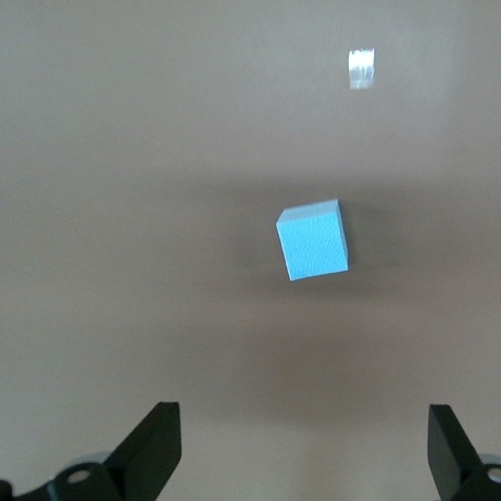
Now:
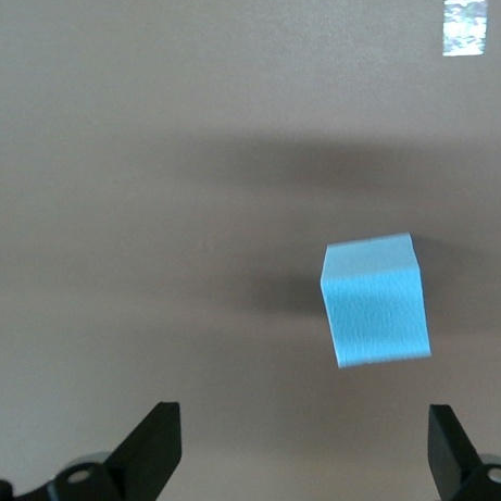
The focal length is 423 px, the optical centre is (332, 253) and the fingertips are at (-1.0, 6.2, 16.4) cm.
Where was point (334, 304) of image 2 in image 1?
[285, 238]
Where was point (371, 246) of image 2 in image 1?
[312, 206]
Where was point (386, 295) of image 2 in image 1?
[317, 229]
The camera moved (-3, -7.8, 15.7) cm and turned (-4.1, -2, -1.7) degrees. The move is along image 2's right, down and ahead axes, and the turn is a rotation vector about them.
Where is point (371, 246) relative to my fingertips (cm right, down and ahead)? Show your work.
Same point in image 1: (312, 206)
Lens distortion: small
Corrected for the turn = (312, 206) rotated by (4.1, 2, 1.7) degrees = (329, 175)
Shift in y = 175 - 246 = -71 px
Pixels from centre = 175 - 253 = -78 px
Depth = (focal length × move down - pixels from centre × move ahead) / shift = (423 × (-7.8) - (-78) × 15.7) / (-71) = (-3299.4 - (-1224.6)) / (-71) = -2074.8 / (-71) = 29.2 cm
Right of the camera = (x - centre x) × depth / focal length = (371 - 332) × 29.2 / 423 = 2.7 cm
Down from the camera = (y - centre y) × depth / focal length = (246 - 253) × 29.2 / 423 = -0.5 cm
Offset = (right, down, depth) - fingertips = (2.7, -0.5, 29.2) - (-1.0, 6.2, 16.4) = (3.7, -6.7, 12.8) cm
Would the fingertips close on that exact spot? no
